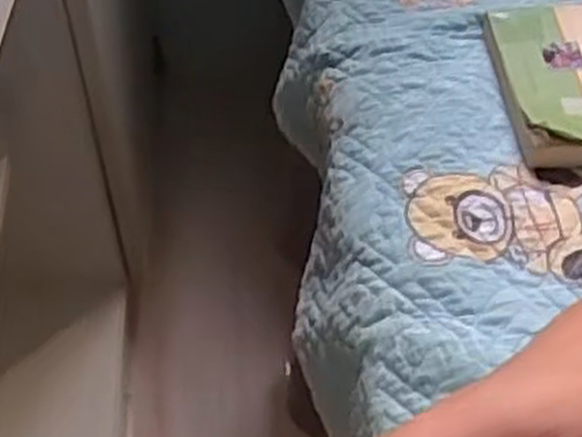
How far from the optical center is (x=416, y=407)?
594mm

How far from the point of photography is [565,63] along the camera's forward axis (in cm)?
73.1

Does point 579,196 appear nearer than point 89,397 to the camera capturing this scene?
Yes

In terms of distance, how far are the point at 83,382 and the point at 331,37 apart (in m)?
0.544

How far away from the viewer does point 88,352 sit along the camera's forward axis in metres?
1.087

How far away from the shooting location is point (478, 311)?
0.612 metres

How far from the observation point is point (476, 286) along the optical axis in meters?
0.624

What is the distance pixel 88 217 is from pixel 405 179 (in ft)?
1.410

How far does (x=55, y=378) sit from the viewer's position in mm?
1076

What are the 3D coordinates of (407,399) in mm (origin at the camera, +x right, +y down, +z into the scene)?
(76, 117, 596)

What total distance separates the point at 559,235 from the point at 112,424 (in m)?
0.662

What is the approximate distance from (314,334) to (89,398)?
0.493 m

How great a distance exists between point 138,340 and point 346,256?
0.504 metres

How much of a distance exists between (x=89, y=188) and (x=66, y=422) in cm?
30.6

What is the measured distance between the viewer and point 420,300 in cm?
62.5

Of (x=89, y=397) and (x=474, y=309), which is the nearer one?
(x=474, y=309)

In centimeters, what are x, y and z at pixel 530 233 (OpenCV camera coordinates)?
(17.3, 1.1, 65.4)

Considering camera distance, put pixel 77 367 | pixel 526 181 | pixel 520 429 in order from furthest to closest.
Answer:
pixel 77 367 > pixel 526 181 > pixel 520 429

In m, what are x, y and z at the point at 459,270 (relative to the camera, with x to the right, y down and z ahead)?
(0.117, 0.036, 0.634)

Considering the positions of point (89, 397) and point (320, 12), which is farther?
point (89, 397)

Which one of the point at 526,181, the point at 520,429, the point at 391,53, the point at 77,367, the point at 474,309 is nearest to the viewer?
the point at 520,429

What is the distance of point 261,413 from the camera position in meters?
1.170

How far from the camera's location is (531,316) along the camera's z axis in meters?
0.613
